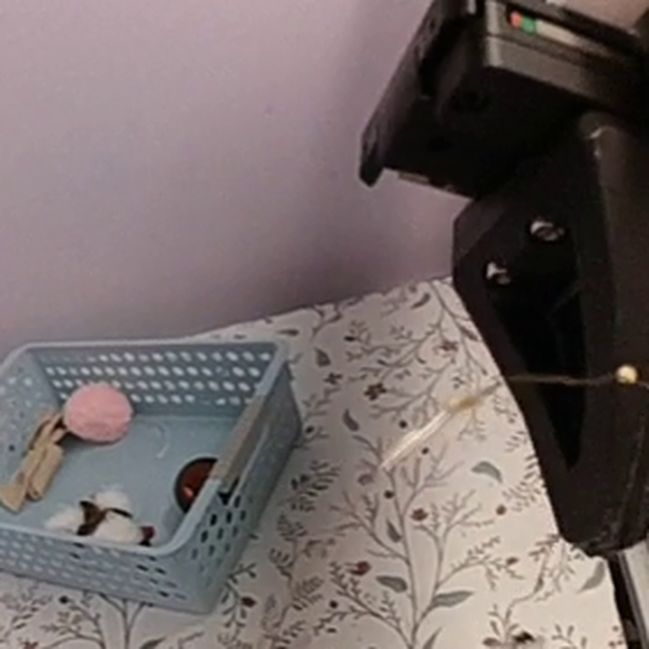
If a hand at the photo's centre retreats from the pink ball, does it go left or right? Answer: Right.
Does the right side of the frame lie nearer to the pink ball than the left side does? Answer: No.
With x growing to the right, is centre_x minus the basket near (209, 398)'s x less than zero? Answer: No.
